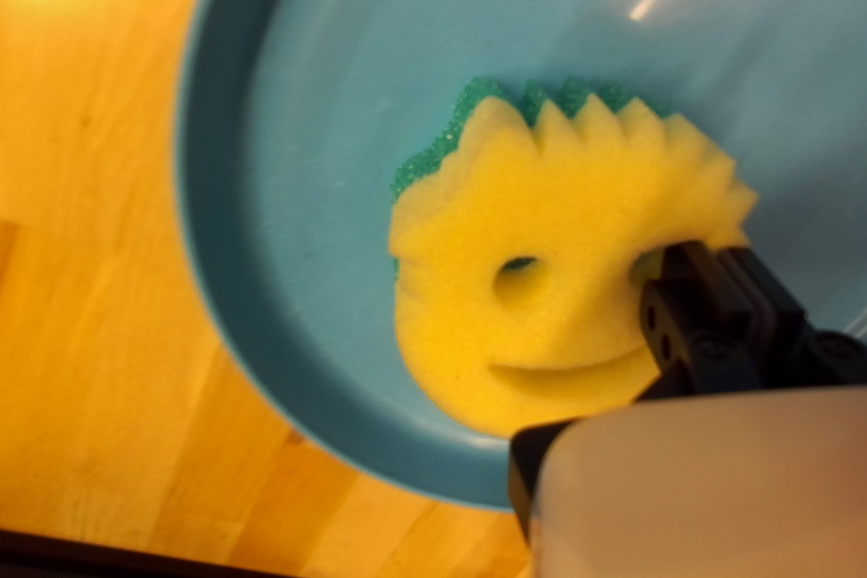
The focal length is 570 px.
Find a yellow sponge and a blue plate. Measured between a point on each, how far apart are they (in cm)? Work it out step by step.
Yellow sponge: at (564, 213), depth ≈ 13.6 cm
Blue plate: at (214, 245), depth ≈ 15.3 cm
Gap across the image ≈ 9.1 cm
Depth gap = 15.3 - 13.6 = 1.7 cm
Total distance = √(gap across the image² + depth gap²) = √(9.1² + 1.7²) = 9.3 cm
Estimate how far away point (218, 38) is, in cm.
12.4
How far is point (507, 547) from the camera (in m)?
0.28
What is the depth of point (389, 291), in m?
0.18
